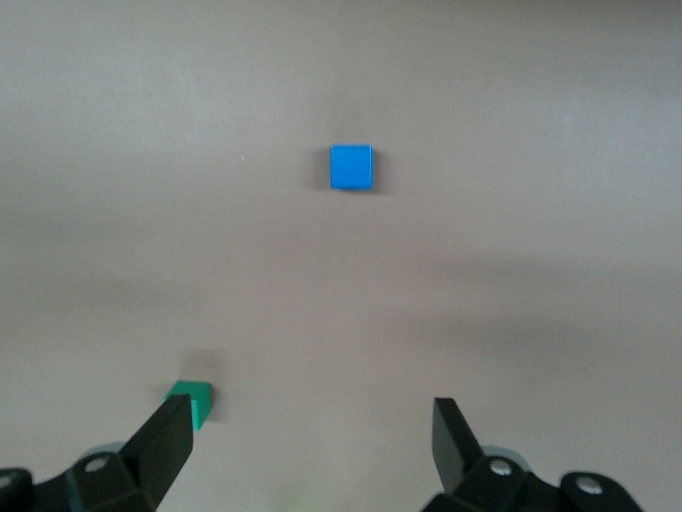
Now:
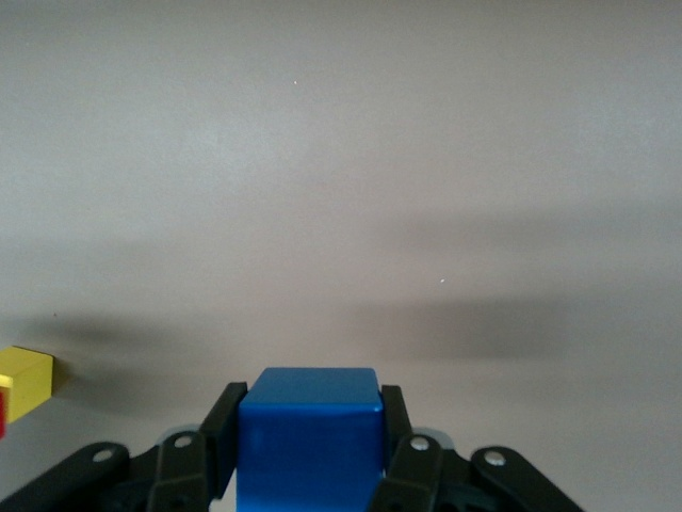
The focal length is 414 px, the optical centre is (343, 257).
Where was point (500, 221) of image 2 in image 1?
[281, 124]
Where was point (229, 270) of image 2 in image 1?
[93, 134]
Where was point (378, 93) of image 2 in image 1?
[207, 22]
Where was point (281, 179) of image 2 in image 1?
[136, 72]
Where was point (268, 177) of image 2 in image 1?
[126, 69]
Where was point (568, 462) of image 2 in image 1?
[317, 302]
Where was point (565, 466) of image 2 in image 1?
[315, 305]
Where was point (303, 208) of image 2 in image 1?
[149, 96]
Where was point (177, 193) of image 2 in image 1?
[58, 70]
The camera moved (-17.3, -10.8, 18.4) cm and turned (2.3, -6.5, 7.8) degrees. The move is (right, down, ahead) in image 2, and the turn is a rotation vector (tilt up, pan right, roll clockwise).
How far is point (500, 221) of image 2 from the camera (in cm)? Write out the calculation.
In image 1: (281, 124)
Lens distortion: small
With the camera's turn undone = (281, 124) rotated by (-2.3, 6.5, -7.8) degrees = (313, 150)
Disparity in x = 313 − 500 = -187 px
Pixels from centre = 313 − 343 = -30 px
Depth = (focal length × move right − pixels from centre × move ahead) ÷ disparity = (414 × (-17.3) − (-30) × 18.4) ÷ (-187) = (-7162.2 − (-552)) ÷ (-187) = -6610.2 ÷ (-187) = 35.3 cm
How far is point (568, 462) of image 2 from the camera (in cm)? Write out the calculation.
In image 1: (317, 302)
Lens distortion: small
With the camera's turn undone = (317, 302) rotated by (-2.3, 6.5, -7.8) degrees = (371, 319)
Disparity in x = 371 − 568 = -197 px
Pixels from centre = 371 − 343 = 28 px
Depth = (focal length × move right − pixels from centre × move ahead) ÷ disparity = (414 × (-17.3) − 28 × 18.4) ÷ (-197) = (-7162.2 − 515.2) ÷ (-197) = -7677.4 ÷ (-197) = 39.0 cm
